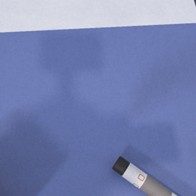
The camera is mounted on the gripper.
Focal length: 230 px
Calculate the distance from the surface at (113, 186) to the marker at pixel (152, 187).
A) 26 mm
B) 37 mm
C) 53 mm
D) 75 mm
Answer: B) 37 mm
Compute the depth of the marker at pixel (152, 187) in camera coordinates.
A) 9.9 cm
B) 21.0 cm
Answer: B) 21.0 cm
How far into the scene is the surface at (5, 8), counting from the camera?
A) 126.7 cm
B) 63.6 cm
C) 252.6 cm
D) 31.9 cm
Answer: D) 31.9 cm
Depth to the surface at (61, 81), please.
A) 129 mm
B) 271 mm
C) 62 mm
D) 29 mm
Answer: B) 271 mm
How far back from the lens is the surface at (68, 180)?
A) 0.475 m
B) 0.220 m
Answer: B) 0.220 m
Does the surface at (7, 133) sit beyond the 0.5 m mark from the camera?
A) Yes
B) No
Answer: B) No
